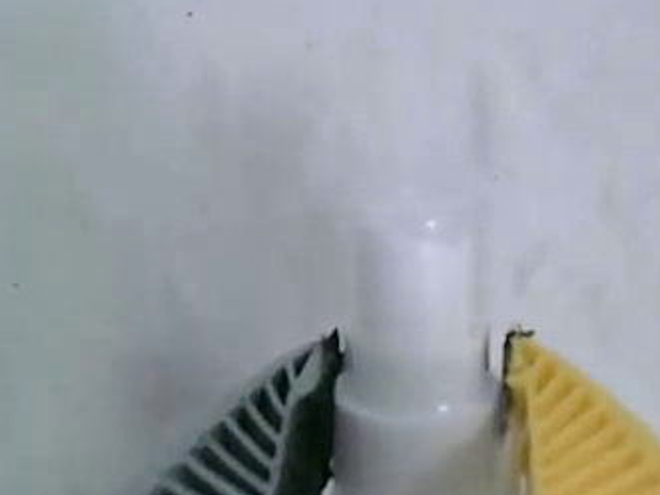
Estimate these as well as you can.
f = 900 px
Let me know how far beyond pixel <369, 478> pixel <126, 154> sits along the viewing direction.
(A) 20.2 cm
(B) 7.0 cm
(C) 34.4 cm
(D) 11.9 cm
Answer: B
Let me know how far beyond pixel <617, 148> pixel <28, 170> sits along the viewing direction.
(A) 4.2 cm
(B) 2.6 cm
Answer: B
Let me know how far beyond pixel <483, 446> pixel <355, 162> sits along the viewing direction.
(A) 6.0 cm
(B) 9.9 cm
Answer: A
